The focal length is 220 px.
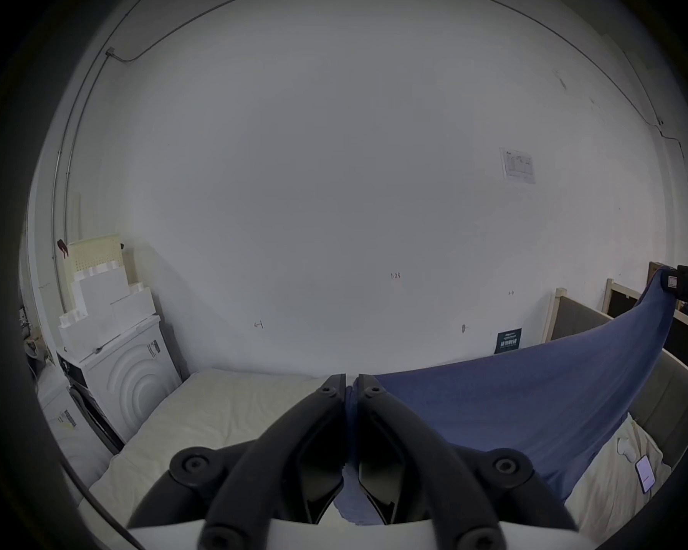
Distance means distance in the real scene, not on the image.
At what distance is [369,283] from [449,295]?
36.9 centimetres

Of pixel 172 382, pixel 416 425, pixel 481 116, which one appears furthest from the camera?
pixel 172 382

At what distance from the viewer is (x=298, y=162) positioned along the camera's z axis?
812 mm

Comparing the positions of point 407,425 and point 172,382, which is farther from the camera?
point 172,382

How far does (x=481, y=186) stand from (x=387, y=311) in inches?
27.63

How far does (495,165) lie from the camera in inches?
29.52

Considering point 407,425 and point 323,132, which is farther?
point 323,132

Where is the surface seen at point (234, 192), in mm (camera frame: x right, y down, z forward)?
(-491, -367, 851)

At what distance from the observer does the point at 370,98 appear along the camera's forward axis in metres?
0.732

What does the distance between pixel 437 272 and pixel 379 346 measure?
16.48 inches

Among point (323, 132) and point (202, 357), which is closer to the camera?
point (323, 132)

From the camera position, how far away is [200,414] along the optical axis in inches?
25.57

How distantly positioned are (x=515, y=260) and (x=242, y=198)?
129.7 centimetres

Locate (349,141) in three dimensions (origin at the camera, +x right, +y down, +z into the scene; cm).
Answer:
(1.7, -54.6, 78.3)

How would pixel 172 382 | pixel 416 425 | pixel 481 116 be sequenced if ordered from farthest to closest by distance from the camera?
pixel 172 382 → pixel 481 116 → pixel 416 425

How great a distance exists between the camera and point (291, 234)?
0.876 m

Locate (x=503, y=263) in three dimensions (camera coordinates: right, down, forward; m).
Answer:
(0.746, -0.060, 0.841)

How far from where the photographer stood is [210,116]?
76.7 centimetres

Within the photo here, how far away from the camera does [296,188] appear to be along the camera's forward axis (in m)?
0.836

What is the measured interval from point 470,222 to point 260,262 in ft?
3.045

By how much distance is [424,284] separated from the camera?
88.6 cm

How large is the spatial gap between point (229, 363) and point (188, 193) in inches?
36.26

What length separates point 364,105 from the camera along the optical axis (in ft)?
2.434
